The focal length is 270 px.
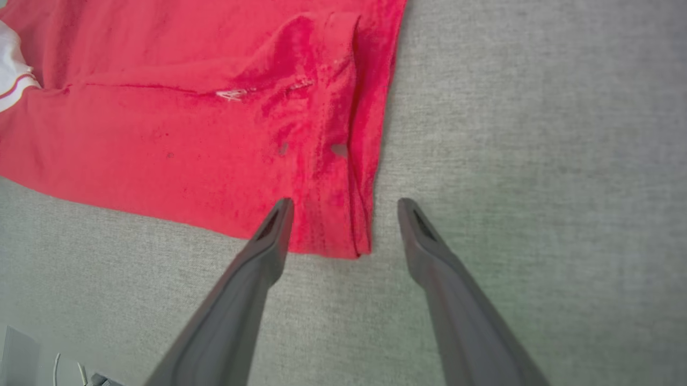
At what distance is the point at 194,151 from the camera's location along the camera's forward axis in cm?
14.6

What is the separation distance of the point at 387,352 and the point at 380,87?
12.2 centimetres

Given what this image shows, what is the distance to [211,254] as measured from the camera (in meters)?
0.14

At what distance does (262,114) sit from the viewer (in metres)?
0.13

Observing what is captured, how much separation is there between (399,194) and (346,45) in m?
0.07

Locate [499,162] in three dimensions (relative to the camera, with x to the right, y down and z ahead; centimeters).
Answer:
(6.5, -1.1, 10.8)

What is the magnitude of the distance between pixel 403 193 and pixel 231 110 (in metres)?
0.10

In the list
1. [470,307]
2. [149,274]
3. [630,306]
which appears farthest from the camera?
[149,274]

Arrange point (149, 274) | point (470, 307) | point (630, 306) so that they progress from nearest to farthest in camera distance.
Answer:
1. point (470, 307)
2. point (630, 306)
3. point (149, 274)

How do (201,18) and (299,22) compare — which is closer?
(299,22)

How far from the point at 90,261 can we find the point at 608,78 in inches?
12.11

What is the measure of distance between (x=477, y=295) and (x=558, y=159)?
7.4cm

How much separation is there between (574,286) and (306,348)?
12.0 cm

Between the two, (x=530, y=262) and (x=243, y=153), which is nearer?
(x=530, y=262)

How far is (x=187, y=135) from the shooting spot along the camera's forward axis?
148 mm

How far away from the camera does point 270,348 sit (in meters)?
0.13

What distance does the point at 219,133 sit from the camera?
0.14 m

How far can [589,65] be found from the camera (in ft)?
0.33

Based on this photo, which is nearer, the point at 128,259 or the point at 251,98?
the point at 251,98

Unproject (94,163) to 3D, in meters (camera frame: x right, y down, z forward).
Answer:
(-0.166, -0.017, 0.168)

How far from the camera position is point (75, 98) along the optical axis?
176mm

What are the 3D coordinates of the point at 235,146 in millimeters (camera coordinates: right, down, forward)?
(-57, -23, 138)

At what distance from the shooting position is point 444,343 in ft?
0.22
